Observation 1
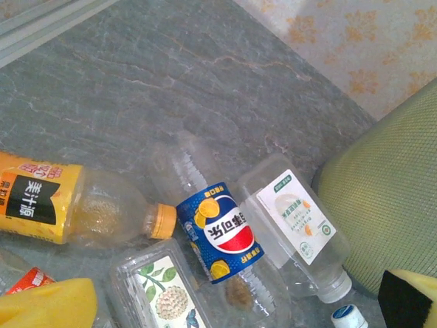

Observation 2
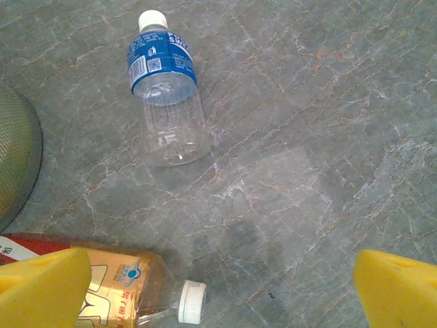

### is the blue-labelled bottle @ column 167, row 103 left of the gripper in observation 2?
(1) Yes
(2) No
1

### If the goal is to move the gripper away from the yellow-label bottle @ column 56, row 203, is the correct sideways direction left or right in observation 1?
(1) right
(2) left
1

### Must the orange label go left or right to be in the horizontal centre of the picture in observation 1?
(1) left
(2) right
2

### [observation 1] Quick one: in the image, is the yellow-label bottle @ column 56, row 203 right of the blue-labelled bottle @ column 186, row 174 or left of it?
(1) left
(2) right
1

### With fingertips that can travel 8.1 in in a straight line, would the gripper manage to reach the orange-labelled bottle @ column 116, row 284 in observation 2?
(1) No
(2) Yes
2

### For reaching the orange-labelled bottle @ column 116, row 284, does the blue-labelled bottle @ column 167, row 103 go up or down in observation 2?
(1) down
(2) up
1

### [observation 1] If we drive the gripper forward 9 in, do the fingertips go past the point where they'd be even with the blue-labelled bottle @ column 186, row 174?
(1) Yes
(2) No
1

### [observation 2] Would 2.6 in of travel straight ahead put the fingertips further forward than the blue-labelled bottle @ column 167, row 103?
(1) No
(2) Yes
1

